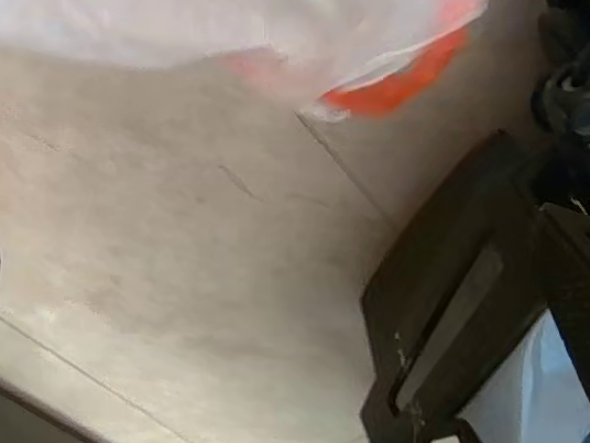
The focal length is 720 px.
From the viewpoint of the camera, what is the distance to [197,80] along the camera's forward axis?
49.4 cm

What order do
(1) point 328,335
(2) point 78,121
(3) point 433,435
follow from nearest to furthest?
(3) point 433,435, (2) point 78,121, (1) point 328,335

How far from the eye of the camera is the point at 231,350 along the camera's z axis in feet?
2.091

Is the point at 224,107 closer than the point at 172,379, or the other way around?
the point at 224,107

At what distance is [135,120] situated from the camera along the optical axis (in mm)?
503

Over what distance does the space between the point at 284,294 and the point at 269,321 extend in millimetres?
32

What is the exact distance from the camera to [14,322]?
596mm

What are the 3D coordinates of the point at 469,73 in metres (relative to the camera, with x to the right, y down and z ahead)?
(0.116, -0.100, 0.517)

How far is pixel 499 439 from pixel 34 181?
367mm

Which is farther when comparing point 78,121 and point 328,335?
point 328,335

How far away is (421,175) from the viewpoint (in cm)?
56.0

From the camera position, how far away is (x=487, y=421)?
318 millimetres

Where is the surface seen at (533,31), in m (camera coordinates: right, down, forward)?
(0.153, -0.124, 0.504)

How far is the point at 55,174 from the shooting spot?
1.696 feet

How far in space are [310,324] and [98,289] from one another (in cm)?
18.5

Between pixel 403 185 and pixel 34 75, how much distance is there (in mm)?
279

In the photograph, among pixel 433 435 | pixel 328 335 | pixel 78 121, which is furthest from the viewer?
pixel 328 335

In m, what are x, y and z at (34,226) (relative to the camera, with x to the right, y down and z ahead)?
(-0.204, 0.003, 0.541)

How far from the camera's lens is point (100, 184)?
530mm

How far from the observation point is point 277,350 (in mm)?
643

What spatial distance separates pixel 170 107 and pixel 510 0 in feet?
0.764

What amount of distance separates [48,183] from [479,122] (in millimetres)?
315

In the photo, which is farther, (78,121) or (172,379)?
(172,379)
